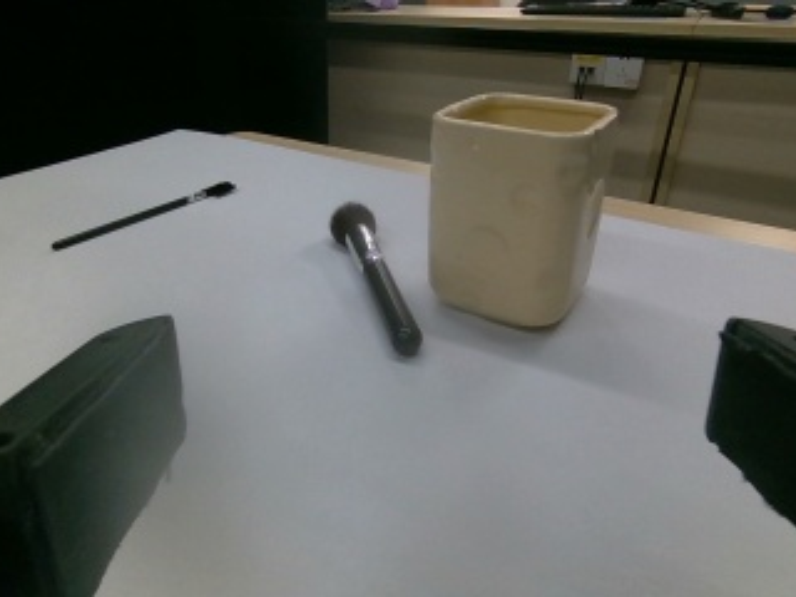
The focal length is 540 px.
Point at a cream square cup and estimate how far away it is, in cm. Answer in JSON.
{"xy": [521, 145], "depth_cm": 24.6}
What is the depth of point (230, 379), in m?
0.266
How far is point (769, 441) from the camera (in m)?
0.077
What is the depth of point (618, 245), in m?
0.391
